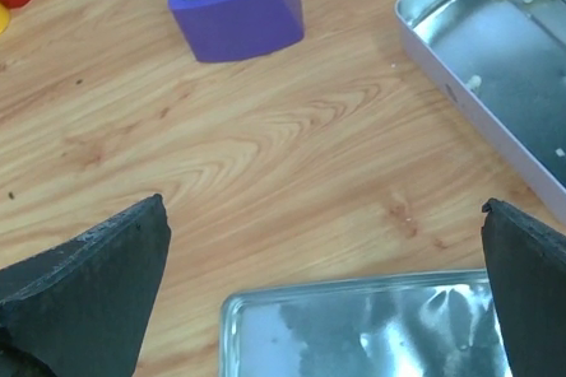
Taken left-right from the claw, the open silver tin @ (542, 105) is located 0.148 metres right.
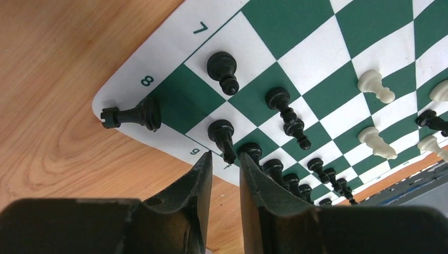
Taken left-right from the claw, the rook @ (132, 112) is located 0.048 metres left.
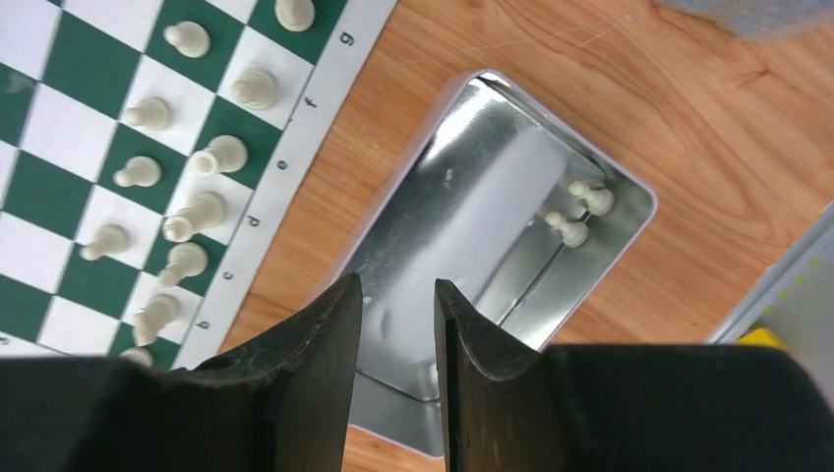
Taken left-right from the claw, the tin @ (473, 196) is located 0.040 metres right.
